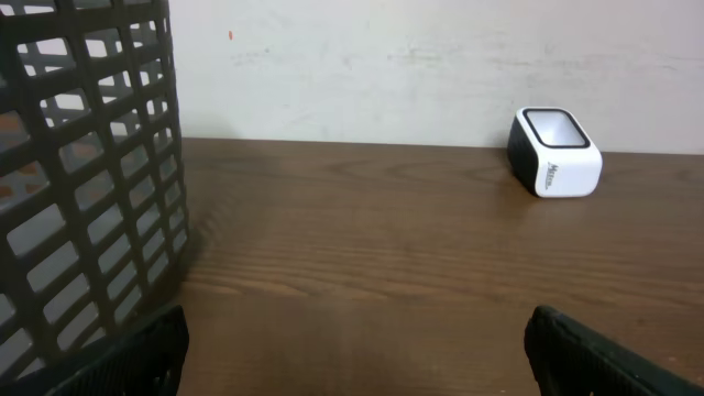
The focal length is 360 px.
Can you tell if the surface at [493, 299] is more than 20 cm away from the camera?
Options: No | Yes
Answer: Yes
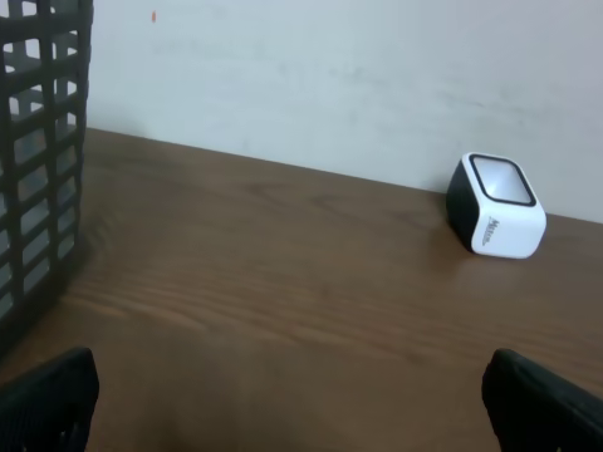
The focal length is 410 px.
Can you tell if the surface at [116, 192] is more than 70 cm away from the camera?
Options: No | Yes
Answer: No
